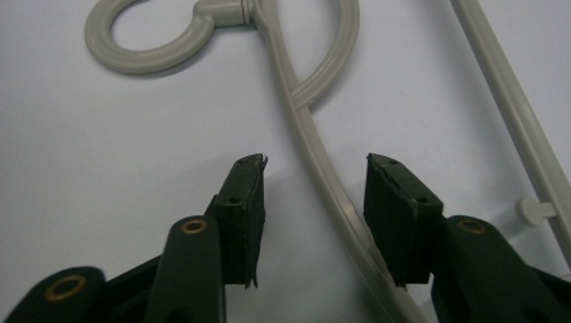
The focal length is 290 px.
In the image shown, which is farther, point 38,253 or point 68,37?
point 68,37

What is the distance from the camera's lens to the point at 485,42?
131 mm

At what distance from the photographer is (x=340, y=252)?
10.6cm

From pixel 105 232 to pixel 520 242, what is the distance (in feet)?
0.51

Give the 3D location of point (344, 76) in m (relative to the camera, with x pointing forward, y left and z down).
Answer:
(0.138, -0.027, -0.040)

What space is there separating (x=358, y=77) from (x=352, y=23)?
2.7cm

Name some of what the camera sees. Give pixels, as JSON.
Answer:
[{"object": "grey hanger", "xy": [317, 155]}]

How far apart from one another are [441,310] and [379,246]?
0.03 meters

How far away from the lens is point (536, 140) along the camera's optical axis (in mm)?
109

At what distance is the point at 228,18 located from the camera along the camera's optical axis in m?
0.14

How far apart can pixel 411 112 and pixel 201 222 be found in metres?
0.10

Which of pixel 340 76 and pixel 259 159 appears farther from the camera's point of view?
pixel 340 76

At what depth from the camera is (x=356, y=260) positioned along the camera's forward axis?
10.2 cm

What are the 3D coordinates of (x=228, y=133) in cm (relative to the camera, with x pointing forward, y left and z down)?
(12.4, 2.5, -1.2)

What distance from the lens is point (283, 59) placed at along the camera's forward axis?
13.5 centimetres

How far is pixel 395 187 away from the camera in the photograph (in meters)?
0.08

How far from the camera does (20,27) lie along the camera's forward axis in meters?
0.15

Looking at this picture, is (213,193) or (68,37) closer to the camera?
(213,193)
